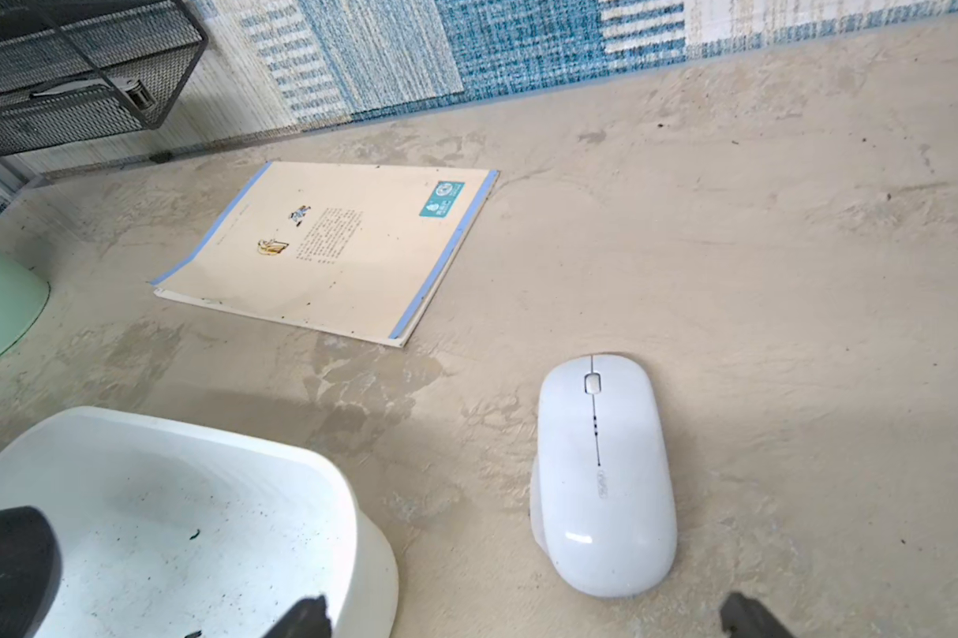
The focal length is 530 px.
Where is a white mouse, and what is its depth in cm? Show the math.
Location: (600, 481)
Opposite edges: (603, 355), (603, 597)
Apparent size = 597 − 355 = 242 px
Actual size ≈ 10.9 cm
Distance = focal length × actual size ÷ apparent size = 530 × 10.9 ÷ 242 = 23.9 cm
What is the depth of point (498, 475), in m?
0.282
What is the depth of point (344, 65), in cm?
53.7
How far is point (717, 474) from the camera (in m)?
0.252
